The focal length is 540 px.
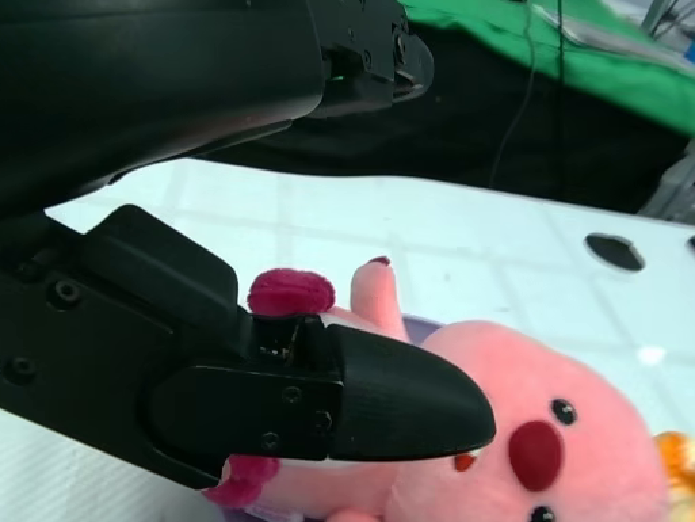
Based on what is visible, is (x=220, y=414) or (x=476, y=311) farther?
(x=476, y=311)

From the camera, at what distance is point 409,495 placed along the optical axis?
18.1 cm

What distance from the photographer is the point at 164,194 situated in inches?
16.36

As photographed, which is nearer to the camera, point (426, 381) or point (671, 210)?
point (426, 381)

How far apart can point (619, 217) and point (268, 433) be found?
1.955ft

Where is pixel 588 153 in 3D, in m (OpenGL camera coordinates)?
(0.364, 0.162, -0.814)

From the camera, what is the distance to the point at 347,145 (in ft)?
2.612

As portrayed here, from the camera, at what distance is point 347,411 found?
0.340 ft

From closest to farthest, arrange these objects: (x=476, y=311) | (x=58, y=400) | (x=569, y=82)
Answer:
(x=58, y=400)
(x=476, y=311)
(x=569, y=82)

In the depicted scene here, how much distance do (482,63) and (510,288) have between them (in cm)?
43.1

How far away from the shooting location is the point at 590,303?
452 millimetres

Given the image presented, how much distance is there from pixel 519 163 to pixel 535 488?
28.13 inches

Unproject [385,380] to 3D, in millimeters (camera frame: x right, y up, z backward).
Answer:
(8, -24, -110)

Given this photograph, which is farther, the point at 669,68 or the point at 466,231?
the point at 669,68

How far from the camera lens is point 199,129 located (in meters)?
0.072

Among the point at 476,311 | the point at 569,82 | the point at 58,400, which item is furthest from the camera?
the point at 569,82

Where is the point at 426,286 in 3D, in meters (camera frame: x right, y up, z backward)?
(0.059, -0.019, -0.412)

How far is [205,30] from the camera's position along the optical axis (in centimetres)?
6.8

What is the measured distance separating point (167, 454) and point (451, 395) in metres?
0.059

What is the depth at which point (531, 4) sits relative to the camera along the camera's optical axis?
3.137ft

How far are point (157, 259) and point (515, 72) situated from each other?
2.492 ft

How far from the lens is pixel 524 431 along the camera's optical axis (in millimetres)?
176

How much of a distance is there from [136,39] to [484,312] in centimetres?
37.3
